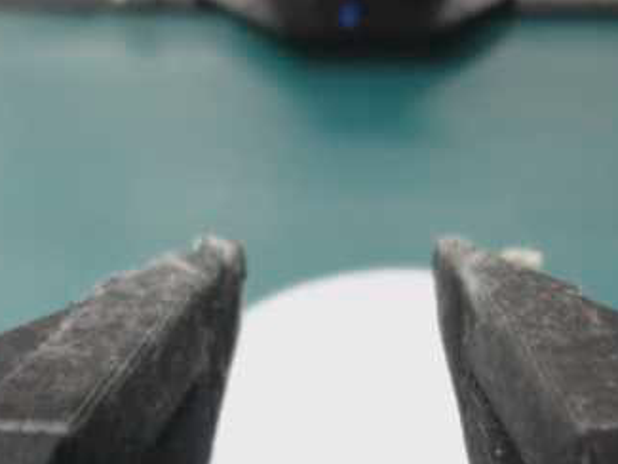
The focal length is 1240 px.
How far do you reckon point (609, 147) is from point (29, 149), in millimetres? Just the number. 311
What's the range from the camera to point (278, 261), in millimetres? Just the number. 580
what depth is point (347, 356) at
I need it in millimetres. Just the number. 459
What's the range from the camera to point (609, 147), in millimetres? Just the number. 664
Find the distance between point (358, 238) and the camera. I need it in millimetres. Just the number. 594
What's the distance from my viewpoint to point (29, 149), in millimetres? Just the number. 662
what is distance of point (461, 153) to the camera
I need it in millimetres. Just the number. 659
